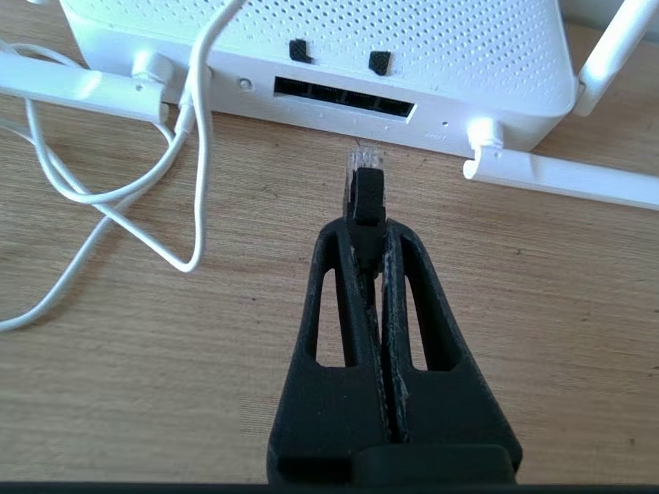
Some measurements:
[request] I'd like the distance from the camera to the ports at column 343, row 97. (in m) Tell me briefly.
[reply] The camera sees the ports at column 343, row 97 at a depth of 0.171m.
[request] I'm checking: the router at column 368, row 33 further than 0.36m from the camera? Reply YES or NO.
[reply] NO
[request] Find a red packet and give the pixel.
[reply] I don't see any red packet in this image.
